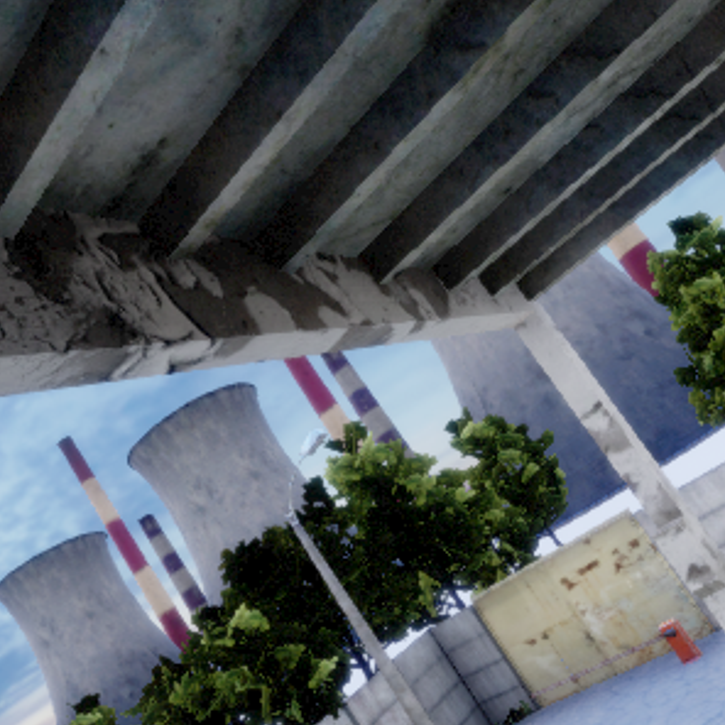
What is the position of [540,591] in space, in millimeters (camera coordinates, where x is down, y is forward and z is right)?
(6944, 23102, 5266)

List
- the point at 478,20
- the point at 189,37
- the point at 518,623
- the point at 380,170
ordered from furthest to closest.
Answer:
the point at 518,623, the point at 380,170, the point at 478,20, the point at 189,37

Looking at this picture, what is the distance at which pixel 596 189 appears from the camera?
25.3 feet

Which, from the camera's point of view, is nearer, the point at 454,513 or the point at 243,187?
the point at 243,187

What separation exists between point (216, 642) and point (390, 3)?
20.5 m

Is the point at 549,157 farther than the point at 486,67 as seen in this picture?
Yes

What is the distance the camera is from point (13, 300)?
10.8ft

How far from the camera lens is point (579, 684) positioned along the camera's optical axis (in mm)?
22689

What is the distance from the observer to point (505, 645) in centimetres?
2371

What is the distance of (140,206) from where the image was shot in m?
4.36

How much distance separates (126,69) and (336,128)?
1527 millimetres

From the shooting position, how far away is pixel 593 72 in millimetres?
5462

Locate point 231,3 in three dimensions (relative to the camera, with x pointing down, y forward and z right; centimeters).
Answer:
(-151, 361, -58)

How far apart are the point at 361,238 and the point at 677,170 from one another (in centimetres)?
390

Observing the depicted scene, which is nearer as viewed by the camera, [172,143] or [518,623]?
[172,143]

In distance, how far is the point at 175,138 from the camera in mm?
4082

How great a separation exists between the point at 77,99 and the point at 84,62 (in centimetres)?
15

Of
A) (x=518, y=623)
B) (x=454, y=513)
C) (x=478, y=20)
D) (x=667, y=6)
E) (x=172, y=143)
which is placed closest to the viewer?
(x=172, y=143)

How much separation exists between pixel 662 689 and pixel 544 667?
478 cm

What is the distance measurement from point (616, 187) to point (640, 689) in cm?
1658

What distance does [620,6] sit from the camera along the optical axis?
5.37 meters

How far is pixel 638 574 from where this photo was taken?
21.7m

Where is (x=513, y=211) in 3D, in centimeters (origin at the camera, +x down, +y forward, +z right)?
(-122, 706, 125)
